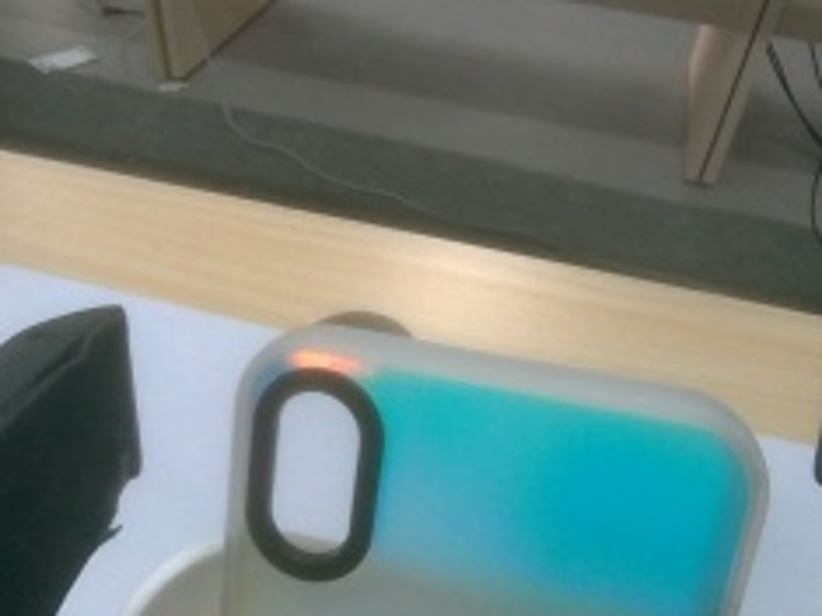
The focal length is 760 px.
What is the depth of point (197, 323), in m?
0.295
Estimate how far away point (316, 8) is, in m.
2.108
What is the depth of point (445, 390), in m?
0.103
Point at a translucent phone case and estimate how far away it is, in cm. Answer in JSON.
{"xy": [526, 575], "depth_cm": 11.2}
